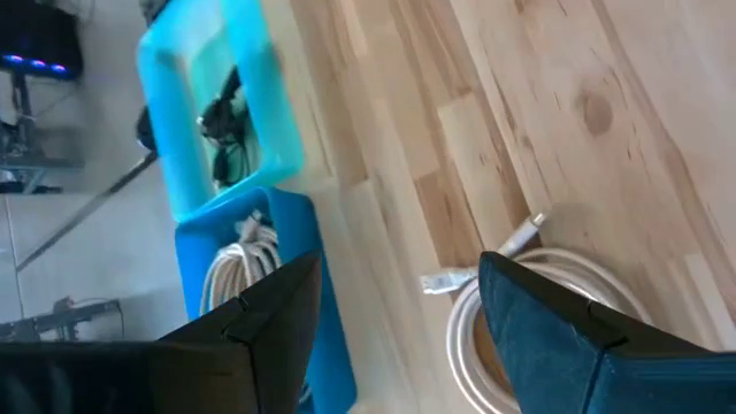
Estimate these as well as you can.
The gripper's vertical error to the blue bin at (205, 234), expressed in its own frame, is 14 cm down.
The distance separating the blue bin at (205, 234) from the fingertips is 44 cm.
